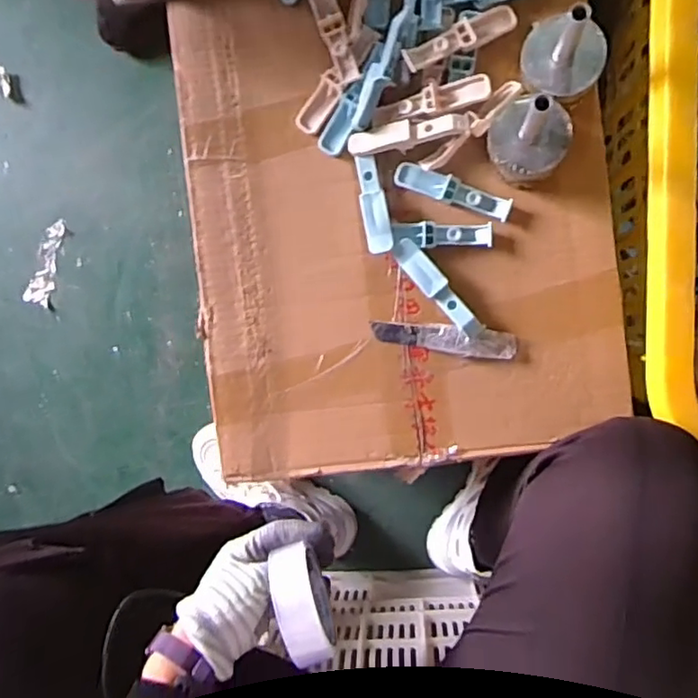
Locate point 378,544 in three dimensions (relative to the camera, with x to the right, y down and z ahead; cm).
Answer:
(4.1, 27.4, 85.5)

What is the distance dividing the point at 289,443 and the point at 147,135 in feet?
1.775

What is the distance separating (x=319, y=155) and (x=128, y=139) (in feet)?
1.484

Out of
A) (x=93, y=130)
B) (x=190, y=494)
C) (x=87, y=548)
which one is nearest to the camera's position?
(x=87, y=548)

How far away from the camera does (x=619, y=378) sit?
49.9 cm

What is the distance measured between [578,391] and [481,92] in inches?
10.00

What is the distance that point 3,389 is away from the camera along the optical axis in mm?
878

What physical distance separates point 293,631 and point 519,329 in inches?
12.11

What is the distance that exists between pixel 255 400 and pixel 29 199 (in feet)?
1.800

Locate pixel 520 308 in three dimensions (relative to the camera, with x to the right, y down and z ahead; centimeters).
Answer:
(14.2, -3.4, 50.6)

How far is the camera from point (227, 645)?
1.636 feet

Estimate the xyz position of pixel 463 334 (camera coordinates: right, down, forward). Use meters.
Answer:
(0.094, -0.012, 0.502)

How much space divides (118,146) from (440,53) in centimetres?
53.8

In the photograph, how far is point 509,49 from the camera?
49.8cm

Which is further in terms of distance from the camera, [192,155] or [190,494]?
[190,494]

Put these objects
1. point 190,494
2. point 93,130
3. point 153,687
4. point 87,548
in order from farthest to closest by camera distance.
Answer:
point 93,130, point 190,494, point 87,548, point 153,687

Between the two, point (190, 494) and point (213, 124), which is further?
point (190, 494)

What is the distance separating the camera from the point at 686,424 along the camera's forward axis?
437 millimetres

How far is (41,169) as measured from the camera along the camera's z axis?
2.788 ft

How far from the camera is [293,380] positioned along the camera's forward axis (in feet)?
1.719

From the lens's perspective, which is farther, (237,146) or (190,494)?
(190,494)

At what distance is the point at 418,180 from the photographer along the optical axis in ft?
1.664

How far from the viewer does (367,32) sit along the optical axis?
497 mm
